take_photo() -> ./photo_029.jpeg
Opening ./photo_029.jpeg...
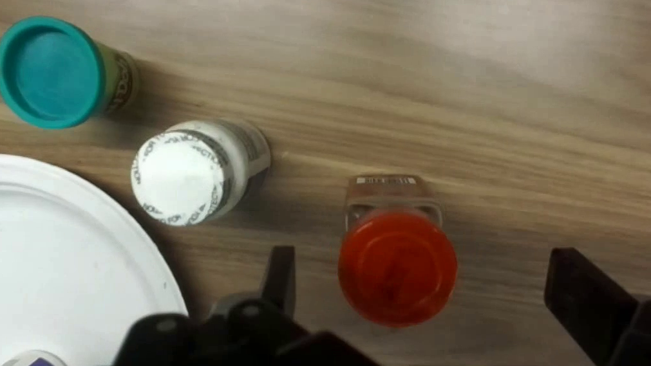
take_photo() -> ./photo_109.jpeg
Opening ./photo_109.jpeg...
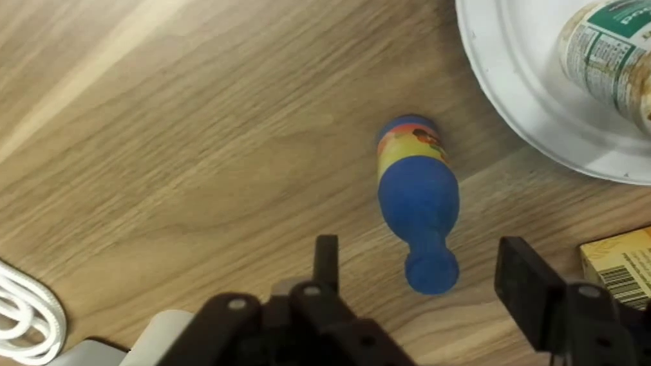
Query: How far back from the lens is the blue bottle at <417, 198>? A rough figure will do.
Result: 0.17 metres
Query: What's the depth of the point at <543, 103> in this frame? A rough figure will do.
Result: 0.21 metres
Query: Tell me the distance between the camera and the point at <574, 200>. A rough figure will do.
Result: 0.25 metres
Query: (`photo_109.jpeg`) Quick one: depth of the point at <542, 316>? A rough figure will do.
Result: 0.13 metres
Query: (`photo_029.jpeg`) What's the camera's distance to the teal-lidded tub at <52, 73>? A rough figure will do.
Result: 0.23 metres
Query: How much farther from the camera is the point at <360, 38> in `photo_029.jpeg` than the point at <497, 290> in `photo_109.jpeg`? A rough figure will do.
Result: 0.09 metres
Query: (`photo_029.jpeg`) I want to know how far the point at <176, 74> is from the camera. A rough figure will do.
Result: 0.27 metres
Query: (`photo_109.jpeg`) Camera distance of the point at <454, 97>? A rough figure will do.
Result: 0.23 metres
